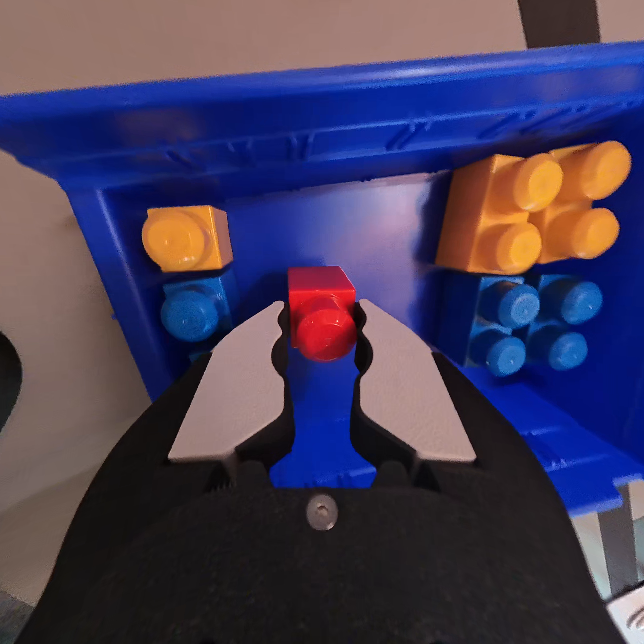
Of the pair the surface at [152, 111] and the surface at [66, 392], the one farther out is the surface at [66, 392].
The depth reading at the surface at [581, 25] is 168 mm.
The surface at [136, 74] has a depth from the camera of 146 mm.
